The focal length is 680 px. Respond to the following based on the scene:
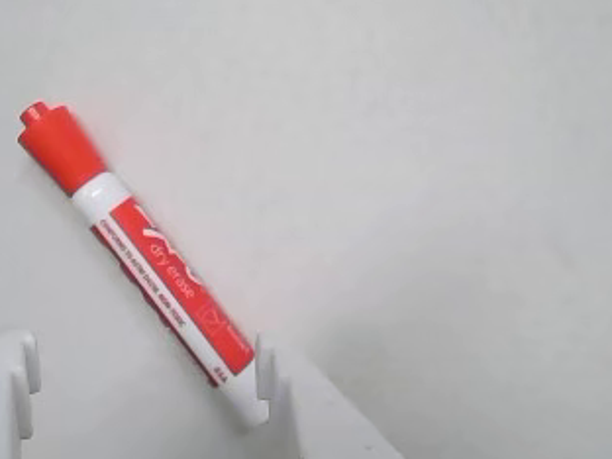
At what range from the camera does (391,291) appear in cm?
21.6

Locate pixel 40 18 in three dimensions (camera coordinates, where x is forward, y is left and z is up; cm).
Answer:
(20.7, 8.3, 6.6)

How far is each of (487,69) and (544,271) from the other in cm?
6.1

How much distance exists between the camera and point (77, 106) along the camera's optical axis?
0.212 meters

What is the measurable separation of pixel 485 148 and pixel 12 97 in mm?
147

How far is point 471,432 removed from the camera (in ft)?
0.731

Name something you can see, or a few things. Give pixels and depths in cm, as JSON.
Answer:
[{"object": "red marker", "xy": [142, 254], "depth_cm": 20.4}]

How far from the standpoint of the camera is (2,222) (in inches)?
8.76

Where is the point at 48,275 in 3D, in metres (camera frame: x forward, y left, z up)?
(0.225, 0.089, -0.016)

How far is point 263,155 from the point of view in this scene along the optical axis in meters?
0.210

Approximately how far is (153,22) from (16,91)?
0.168 feet

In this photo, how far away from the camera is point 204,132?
210mm

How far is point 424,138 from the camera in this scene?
20.5cm

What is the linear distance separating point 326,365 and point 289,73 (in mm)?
93

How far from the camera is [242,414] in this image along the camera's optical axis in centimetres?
21.5
